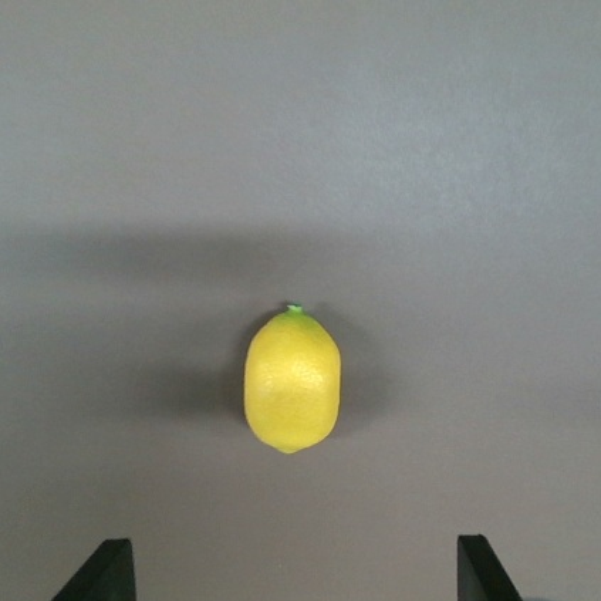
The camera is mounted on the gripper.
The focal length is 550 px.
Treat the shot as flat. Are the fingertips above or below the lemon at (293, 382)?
below
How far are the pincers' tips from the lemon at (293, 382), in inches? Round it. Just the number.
6
